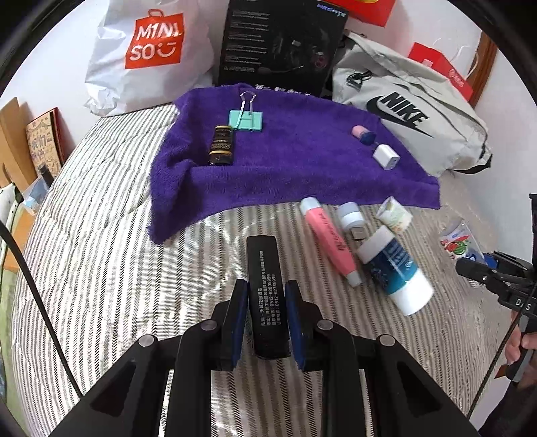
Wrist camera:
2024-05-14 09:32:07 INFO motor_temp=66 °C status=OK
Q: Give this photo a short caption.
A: A black gripper reaches for a dark rectangular item on a striped cloth strewn with small objects.
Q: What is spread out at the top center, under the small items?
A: It's a purple towel.
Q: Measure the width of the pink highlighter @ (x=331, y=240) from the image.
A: Somewhere near 0.8 inches.
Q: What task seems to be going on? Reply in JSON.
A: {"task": "picking up or placing a small black rectangular item with a gripper"}
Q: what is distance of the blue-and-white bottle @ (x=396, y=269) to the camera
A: About 5.3 inches from the camera.
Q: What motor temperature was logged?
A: The logged motor temperature was 66 °C.
